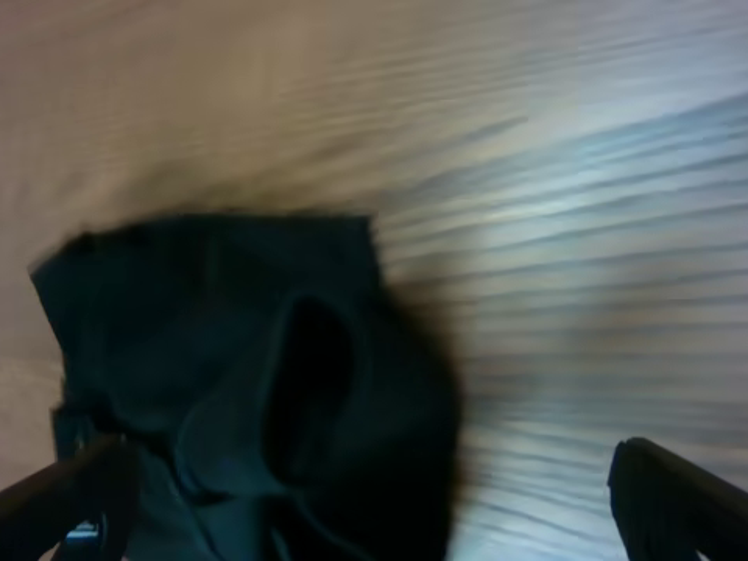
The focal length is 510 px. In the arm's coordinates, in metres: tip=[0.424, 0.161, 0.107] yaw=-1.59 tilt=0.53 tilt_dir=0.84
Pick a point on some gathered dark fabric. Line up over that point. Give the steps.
Gathered dark fabric: at (251, 306)
Where the gripper would land: (493, 343)
Offset right in the picture ≈ -0.098 m
Offset up in the picture ≈ 0.011 m
Picture right, in the arm's axes = (cos(yaw), sin(yaw)) = (cos(-1.59), sin(-1.59)) = (-0.019, -1.000)
Picture up, in the arm's axes = (-sin(yaw), cos(yaw)) = (1.000, -0.019)
Move = offset right * picture right + offset up * picture up = -0.098 * (-0.019, -1.000) + 0.011 * (1.000, -0.019) = (0.013, 0.098) m
Goal = tip + move = (0.424, 0.161) + (0.013, 0.098) = (0.437, 0.259) m
Distance to move = sqrt(0.013^2 + 0.098^2) = 0.099 m
Lined up before the move (within 0.02 m)? 0.099 >= 0.02, so no
